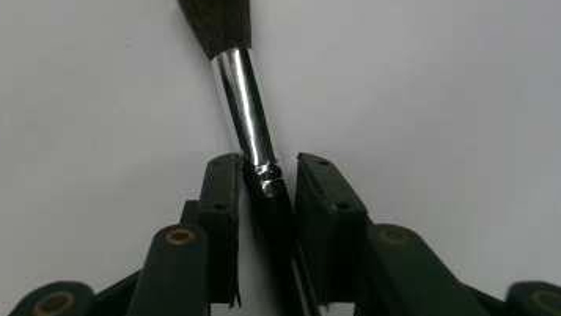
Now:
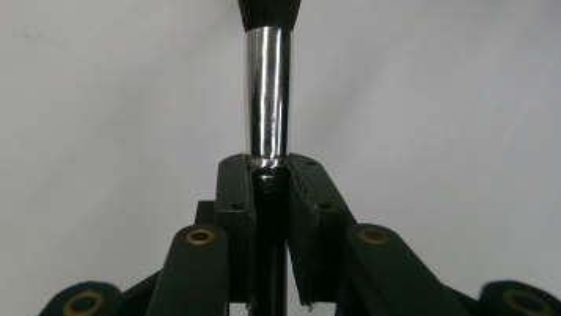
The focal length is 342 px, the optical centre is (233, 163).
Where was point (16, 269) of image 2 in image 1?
out of view
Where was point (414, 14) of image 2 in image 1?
out of view
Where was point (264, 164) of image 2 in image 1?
moved
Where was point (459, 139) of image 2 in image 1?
out of view
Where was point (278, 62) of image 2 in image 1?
moved
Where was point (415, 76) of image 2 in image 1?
out of view
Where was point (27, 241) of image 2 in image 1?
out of view
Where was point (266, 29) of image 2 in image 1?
moved
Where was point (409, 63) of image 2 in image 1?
out of view
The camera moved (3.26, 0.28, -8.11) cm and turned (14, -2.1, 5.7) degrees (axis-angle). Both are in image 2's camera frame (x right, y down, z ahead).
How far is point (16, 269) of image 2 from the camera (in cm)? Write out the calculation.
Same point in image 1: out of view, so can't triangulate
Depth ≈ 18.4 cm
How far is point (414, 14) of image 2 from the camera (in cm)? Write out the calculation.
Same point in image 1: out of view, so can't triangulate
Depth ≈ 22.4 cm
